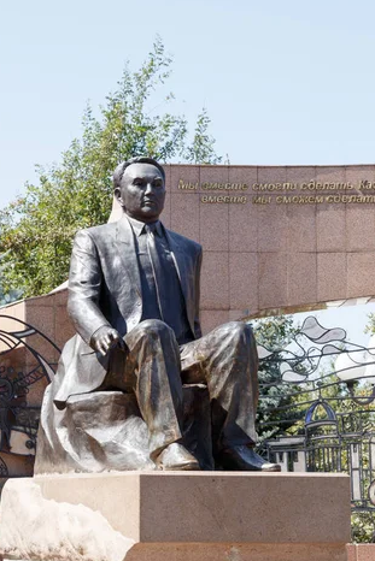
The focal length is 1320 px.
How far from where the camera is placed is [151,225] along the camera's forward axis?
7.10 metres

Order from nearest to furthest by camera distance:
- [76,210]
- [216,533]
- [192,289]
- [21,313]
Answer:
[216,533] → [192,289] → [21,313] → [76,210]

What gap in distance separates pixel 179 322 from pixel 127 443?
2.73 feet

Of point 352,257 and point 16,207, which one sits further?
point 16,207

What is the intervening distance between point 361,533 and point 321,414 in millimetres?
1989

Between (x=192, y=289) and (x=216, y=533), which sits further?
(x=192, y=289)

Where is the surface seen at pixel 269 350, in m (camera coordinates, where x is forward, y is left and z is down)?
(11.42, -0.71, 0.61)

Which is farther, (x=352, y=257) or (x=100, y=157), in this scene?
(x=100, y=157)

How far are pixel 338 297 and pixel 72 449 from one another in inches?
228

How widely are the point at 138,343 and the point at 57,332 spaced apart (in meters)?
4.28

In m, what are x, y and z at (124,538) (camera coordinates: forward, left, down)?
(5.71, 0.27, 1.12)

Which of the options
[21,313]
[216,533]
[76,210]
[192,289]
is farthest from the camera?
[76,210]

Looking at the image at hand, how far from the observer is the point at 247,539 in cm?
582

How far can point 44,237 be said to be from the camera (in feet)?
83.4

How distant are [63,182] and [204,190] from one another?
1480 centimetres

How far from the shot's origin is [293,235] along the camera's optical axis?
39.6 feet

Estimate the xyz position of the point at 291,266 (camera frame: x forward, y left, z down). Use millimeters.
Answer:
(12039, -944, -126)

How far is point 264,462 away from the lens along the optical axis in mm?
6350

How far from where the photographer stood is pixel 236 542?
5.80 meters

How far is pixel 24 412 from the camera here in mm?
10102

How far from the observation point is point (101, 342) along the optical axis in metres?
6.35

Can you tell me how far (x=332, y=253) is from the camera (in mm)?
12050

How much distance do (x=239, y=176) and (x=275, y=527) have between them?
6.52 metres
